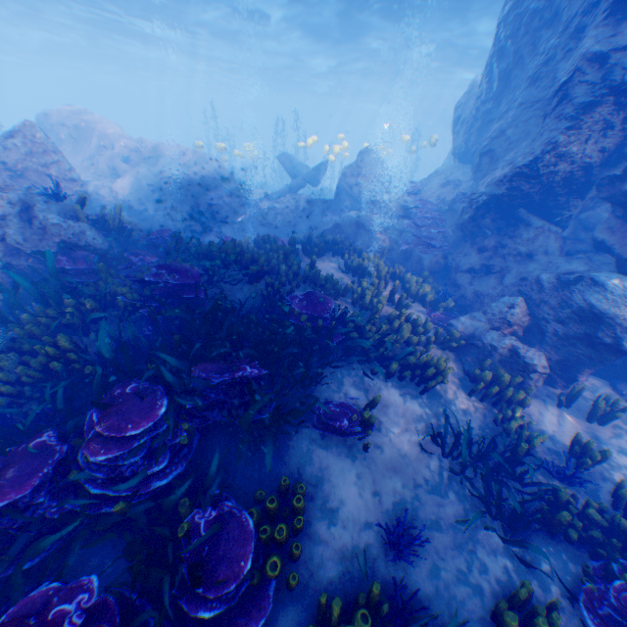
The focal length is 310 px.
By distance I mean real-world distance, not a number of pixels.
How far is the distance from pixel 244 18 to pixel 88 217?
24.1 meters

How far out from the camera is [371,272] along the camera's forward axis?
8.73 m

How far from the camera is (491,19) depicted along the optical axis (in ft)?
61.9

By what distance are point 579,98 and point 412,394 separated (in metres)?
7.38

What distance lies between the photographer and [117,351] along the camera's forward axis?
5422 millimetres

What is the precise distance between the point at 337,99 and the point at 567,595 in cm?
6459

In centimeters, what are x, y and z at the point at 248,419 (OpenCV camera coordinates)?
(-88, 143, 422)

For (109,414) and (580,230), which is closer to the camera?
(109,414)

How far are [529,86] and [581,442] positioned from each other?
10.1 metres

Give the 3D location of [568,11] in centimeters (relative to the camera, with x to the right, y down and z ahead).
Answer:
(661, -783, 812)

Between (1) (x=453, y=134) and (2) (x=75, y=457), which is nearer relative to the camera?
(2) (x=75, y=457)

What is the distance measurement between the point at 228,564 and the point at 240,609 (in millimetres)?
572

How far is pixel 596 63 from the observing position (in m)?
6.59

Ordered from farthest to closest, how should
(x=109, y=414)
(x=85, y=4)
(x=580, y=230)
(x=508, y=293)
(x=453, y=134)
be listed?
(x=85, y=4) → (x=453, y=134) → (x=580, y=230) → (x=508, y=293) → (x=109, y=414)

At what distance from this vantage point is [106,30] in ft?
96.2

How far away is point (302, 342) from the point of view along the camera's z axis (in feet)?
20.1

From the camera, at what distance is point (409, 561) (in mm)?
4168

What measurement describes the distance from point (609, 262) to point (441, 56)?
28208mm

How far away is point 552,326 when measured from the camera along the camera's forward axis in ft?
23.7

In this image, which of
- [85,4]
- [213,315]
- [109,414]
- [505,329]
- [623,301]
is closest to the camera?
[109,414]

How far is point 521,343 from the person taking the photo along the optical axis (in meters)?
7.00

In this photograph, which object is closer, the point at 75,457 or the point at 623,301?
the point at 75,457

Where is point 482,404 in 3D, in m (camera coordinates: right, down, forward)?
(3.78, 2.03, 7.01)
